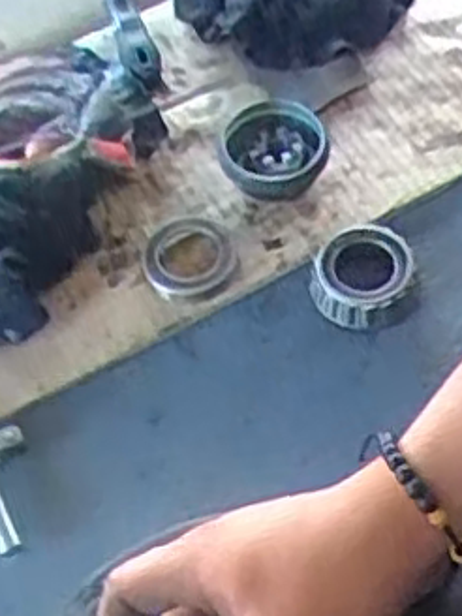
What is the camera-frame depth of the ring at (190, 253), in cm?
70.2
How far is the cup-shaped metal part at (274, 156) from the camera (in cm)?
72.8
